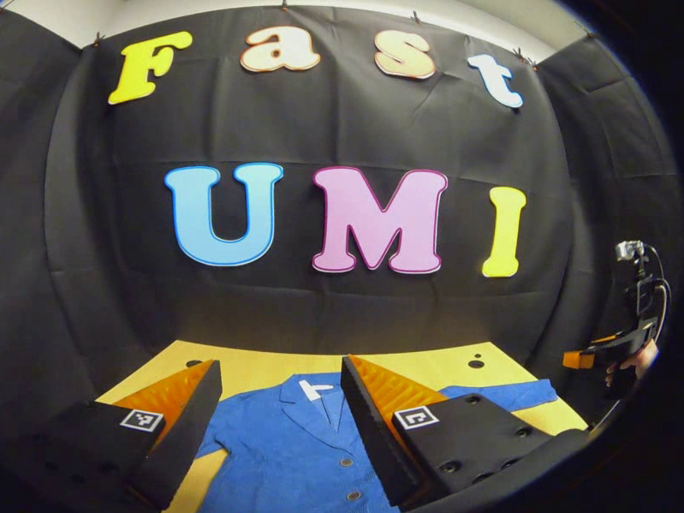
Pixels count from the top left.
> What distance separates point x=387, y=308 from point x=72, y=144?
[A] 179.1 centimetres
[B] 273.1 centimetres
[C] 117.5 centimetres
C
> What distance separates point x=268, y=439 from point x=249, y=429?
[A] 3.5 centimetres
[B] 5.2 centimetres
B
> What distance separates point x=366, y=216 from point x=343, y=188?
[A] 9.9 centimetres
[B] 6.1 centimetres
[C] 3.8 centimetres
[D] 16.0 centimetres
A
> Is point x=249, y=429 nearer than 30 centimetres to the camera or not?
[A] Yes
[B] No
B
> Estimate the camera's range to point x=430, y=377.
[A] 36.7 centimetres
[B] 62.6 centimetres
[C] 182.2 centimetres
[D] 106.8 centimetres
B
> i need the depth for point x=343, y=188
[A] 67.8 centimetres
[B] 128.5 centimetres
A
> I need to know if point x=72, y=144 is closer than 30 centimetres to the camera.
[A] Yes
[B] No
B
